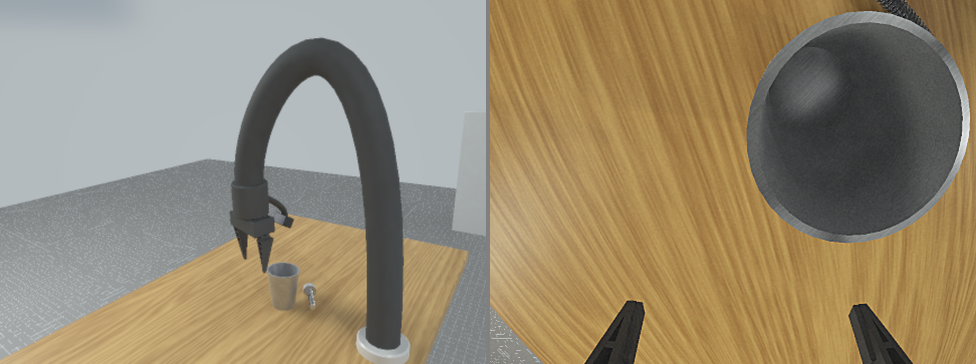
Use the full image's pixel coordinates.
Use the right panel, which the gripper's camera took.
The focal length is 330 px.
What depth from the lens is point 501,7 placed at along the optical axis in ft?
0.447

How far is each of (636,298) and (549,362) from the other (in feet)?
0.588

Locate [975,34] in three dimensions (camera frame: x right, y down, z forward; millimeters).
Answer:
(141, -87, 141)

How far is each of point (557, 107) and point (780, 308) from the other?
20.4 centimetres

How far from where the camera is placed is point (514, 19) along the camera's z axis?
14.0cm

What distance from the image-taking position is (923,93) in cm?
9.8

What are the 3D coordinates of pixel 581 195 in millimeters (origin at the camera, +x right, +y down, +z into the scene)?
(-95, 8, 189)

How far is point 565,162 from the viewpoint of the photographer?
0.180 metres

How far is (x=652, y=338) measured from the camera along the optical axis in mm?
249

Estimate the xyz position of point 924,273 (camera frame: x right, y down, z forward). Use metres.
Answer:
(0.149, 0.070, 0.216)

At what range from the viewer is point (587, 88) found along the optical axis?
0.160 metres

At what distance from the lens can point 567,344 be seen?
10.31 inches

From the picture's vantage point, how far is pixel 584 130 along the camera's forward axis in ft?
0.560

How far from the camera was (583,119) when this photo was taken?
168 mm
